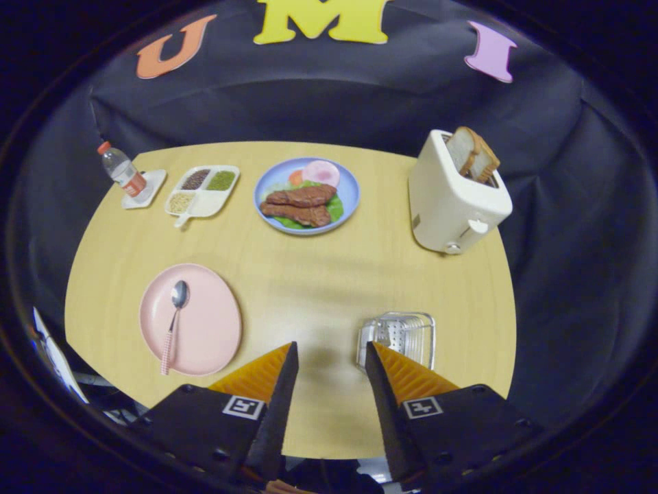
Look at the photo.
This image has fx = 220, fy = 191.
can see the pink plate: yes
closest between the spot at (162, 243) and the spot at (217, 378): spot at (217, 378)
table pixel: (301, 274)
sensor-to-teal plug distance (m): teal plug not visible
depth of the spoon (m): 0.28
